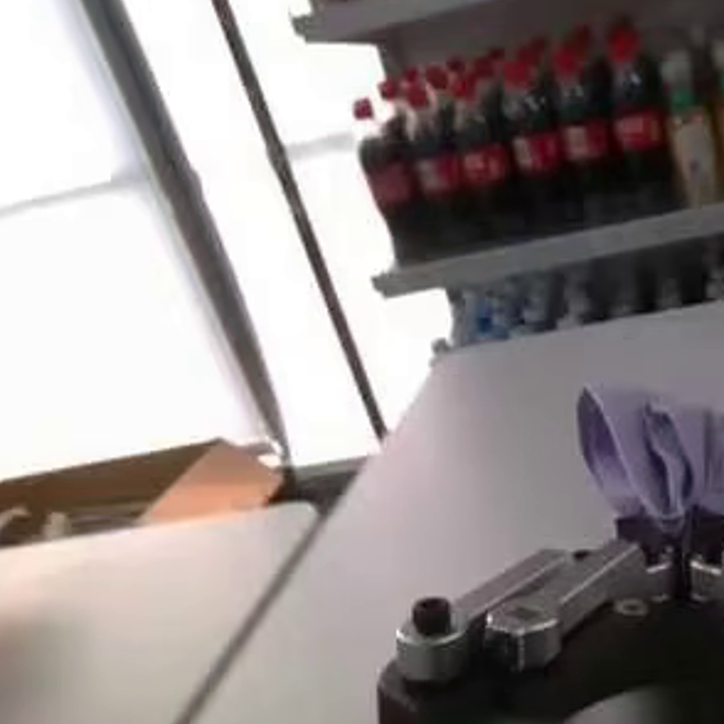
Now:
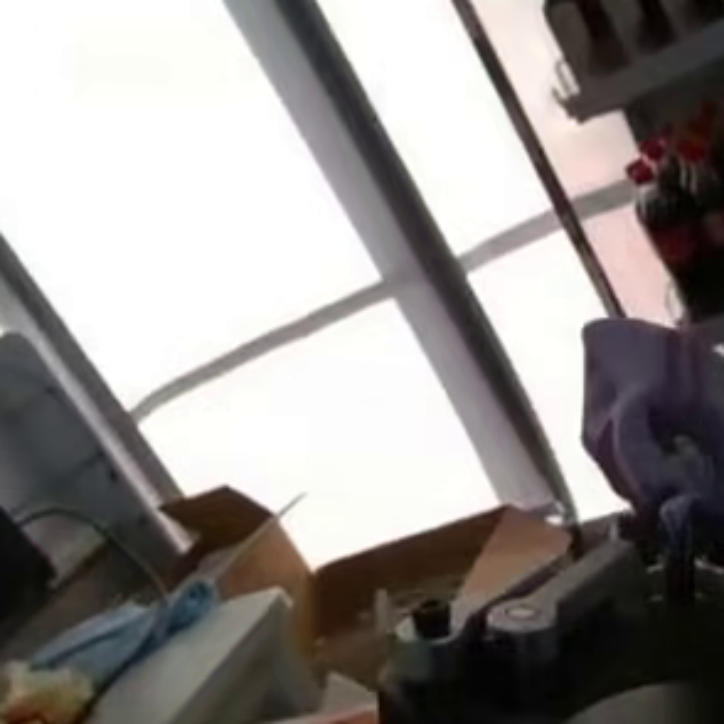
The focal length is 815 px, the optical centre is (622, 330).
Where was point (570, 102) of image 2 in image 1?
[303, 24]
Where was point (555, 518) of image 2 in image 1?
[270, 458]
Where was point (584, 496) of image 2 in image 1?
[309, 438]
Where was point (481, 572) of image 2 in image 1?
[171, 503]
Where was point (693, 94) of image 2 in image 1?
[448, 47]
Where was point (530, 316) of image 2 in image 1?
[268, 244]
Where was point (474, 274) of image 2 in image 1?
[211, 190]
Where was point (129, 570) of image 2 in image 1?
out of view
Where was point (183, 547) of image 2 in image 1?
out of view
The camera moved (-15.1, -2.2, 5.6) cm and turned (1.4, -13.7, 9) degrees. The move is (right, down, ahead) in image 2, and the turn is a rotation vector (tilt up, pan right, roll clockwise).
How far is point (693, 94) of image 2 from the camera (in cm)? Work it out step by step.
Match in image 1: (448, 47)
Lens distortion: small
Corrected for the turn = (448, 47) rotated by (-1.4, 13.7, -9) degrees = (606, 91)
Parallax in x = 606 - 693 = -87 px
Pixels from centre = 606 - 622 = -16 px
Depth = (focal length · move right - pixels from centre · move ahead) / parallax = (815 · (-15.1) - (-16) · 5.6) / (-87) = (-12306.5 - (-89.6)) / (-87) = -12216.9 / (-87) = 140.4 cm
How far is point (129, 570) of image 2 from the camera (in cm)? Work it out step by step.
Match in image 1: out of view, so can't triangulate
Estimated depth ≈ 224.3 cm
